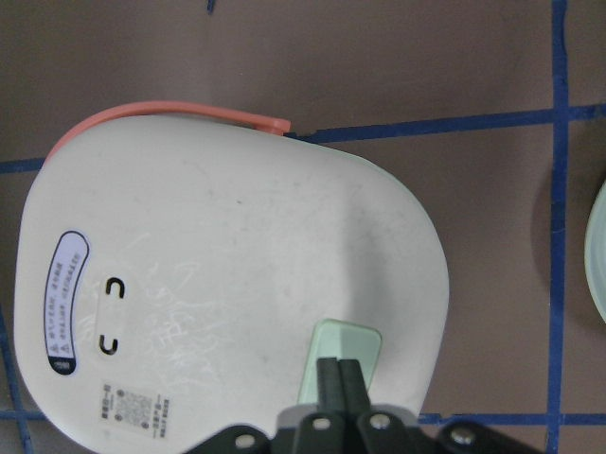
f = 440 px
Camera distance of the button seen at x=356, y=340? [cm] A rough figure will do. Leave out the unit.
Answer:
16
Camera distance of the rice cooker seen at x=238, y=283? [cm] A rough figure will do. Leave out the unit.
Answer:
17
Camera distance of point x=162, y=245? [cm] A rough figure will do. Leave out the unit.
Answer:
17
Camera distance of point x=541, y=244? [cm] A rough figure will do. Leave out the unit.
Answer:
33
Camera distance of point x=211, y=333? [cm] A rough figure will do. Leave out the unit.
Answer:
17
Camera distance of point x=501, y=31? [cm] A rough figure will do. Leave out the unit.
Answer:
30
